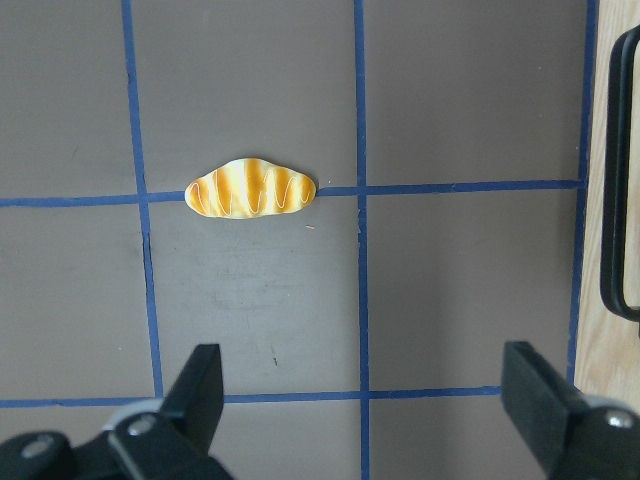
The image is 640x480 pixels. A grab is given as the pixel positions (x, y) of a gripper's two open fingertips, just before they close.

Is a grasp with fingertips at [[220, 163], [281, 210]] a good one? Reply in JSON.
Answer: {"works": false, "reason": "finger_hits_object"}

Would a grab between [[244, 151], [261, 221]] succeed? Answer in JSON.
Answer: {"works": true}

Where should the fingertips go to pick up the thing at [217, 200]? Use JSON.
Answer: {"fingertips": [[248, 149], [253, 224]]}

